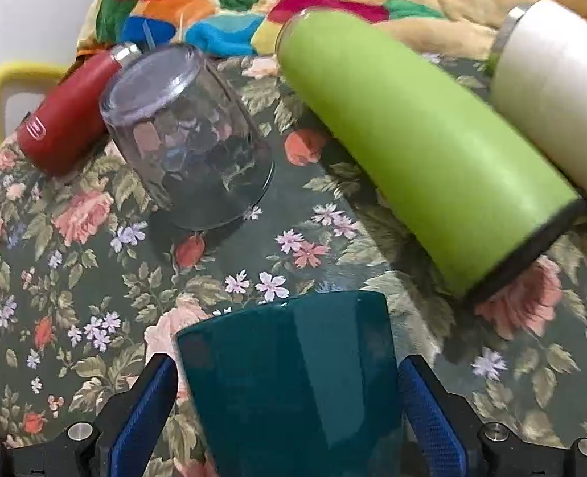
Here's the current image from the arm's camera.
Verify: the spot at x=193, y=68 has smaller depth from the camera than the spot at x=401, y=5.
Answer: yes
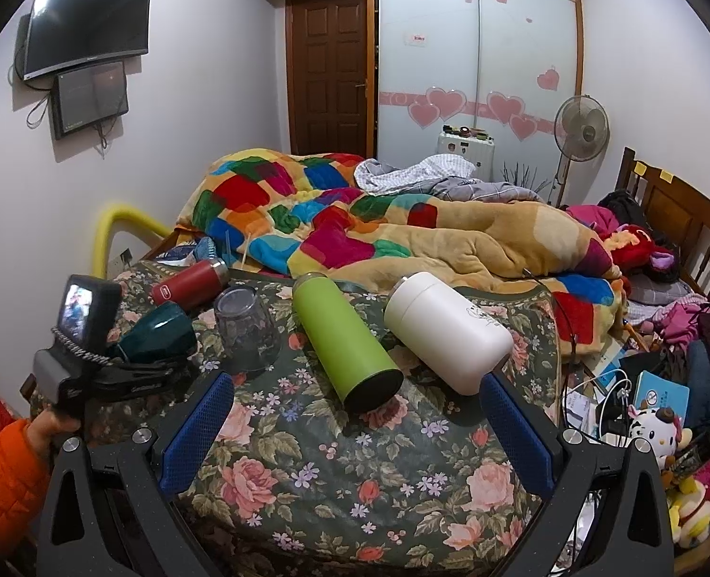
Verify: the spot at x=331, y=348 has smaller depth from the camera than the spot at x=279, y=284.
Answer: yes
